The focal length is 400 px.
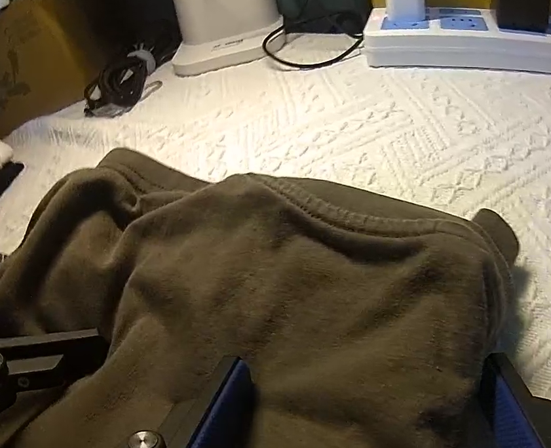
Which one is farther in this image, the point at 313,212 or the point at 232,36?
the point at 232,36

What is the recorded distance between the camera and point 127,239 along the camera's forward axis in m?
0.16

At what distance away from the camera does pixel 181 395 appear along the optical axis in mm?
119

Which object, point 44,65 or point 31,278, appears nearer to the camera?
point 31,278

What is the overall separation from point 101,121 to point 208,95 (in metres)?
0.10

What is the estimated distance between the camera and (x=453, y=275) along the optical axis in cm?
10.1

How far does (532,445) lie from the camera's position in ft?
0.20

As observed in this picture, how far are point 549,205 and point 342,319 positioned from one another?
0.354ft

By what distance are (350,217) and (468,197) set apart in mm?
66

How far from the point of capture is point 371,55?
0.26 m

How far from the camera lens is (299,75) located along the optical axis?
11.14 inches

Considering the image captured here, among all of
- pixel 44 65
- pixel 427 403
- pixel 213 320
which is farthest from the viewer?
pixel 44 65

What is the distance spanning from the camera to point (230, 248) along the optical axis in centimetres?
14.5

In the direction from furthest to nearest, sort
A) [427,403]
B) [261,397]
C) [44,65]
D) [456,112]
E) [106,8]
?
[106,8], [44,65], [456,112], [261,397], [427,403]

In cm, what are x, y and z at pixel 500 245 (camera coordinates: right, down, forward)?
(7.6, 0.7, 12.2)

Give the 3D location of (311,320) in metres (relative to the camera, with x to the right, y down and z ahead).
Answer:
(0.010, 0.029, 0.118)

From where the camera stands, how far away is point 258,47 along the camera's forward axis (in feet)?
1.04

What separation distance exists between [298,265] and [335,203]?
2.5 centimetres

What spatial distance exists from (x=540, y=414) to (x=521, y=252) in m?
0.08

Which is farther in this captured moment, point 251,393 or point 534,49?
point 534,49

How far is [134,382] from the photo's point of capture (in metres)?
0.13

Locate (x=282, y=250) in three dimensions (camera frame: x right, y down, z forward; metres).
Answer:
(0.002, 0.009, 0.136)

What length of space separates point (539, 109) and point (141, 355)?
23.8cm
